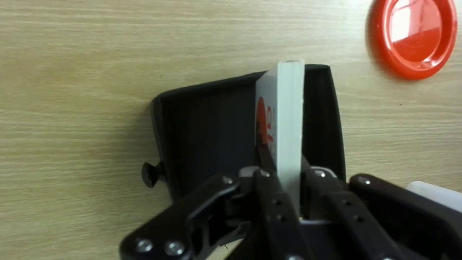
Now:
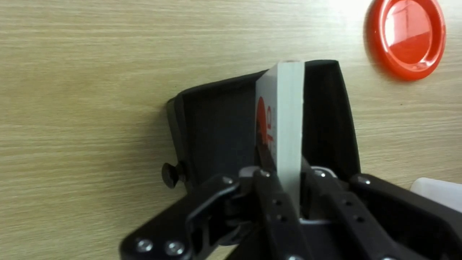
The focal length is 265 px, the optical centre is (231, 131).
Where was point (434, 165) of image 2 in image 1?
[430, 169]
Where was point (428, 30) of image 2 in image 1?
[438, 26]
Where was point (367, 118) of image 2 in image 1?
[362, 117]
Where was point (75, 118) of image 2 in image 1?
[56, 105]
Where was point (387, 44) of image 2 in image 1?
[390, 41]
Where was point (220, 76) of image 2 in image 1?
[208, 68]
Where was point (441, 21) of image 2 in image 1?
[453, 16]
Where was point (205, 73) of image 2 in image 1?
[192, 64]
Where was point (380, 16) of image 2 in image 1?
[385, 9]
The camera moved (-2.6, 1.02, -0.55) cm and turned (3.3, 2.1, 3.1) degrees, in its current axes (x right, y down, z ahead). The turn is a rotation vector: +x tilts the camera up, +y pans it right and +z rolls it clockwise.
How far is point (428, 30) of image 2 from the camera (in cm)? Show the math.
Same point in image 1: (438, 26)
Lens distortion: small
Corrected for the turn = (438, 26) rotated by (-3.3, -2.1, -3.1) degrees = (413, 36)
Parallax in x = 413 - 428 = -15 px
Pixels from centre = 413 - 231 = 182 px
Depth = (focal length · move right - pixels from centre · move ahead) / parallax = (265 · (-2.6) - 182 · (-0.55)) / (-15) = (-689 - (-100.1)) / (-15) = -588.9 / (-15) = 39.3 cm
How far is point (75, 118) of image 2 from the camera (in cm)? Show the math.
Same point in image 1: (56, 105)
Lens distortion: small
Corrected for the turn = (56, 105) rotated by (-3.3, -2.1, -3.1) degrees = (41, 130)
Parallax in x = 41 - 75 = -34 px
Pixels from centre = 41 - 231 = -190 px
Depth = (focal length · move right - pixels from centre · move ahead) / parallax = (265 · (-2.6) - (-190) · (-0.55)) / (-34) = (-689 - 104.5) / (-34) = -793.5 / (-34) = 23.3 cm
